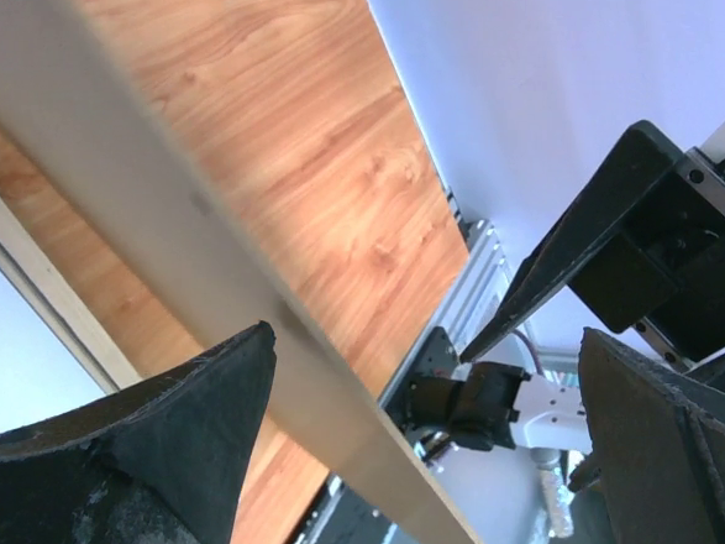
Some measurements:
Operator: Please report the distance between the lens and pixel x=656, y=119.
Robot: 0.588 metres
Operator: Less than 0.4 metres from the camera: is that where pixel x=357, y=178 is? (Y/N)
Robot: N
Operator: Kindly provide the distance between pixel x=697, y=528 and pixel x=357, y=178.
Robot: 0.527 metres
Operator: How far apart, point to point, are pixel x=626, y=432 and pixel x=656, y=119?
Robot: 0.602 metres
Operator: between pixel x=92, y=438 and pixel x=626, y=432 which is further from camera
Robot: pixel x=626, y=432
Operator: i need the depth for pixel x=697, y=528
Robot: 0.077 metres
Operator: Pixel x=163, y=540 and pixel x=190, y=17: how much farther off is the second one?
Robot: 0.345 metres
